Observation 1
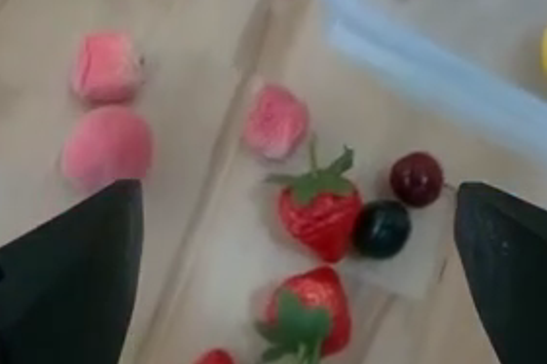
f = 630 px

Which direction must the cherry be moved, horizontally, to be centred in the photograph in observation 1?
left
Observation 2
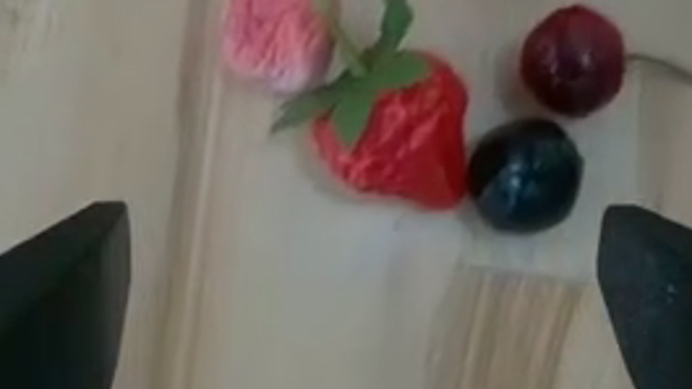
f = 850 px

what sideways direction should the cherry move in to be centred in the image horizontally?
left
